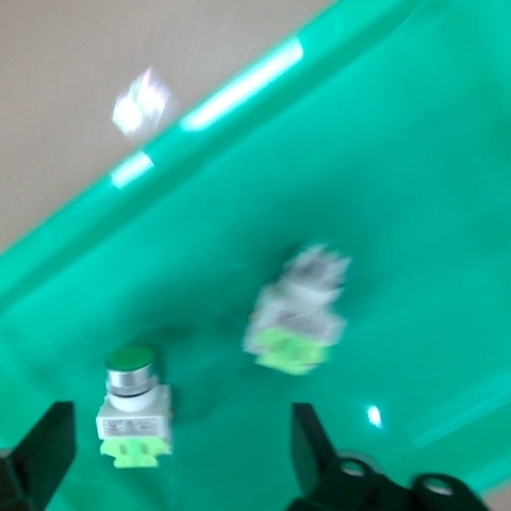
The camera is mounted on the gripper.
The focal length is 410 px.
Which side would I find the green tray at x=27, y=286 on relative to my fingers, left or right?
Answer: Left
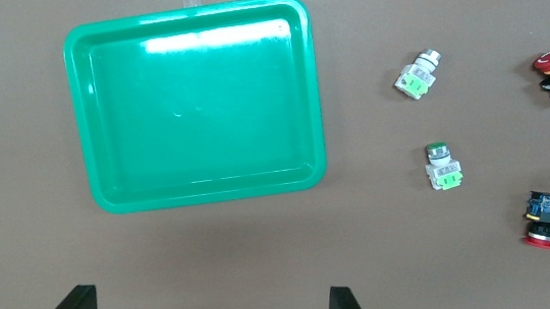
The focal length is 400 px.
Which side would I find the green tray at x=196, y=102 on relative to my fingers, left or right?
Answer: Left
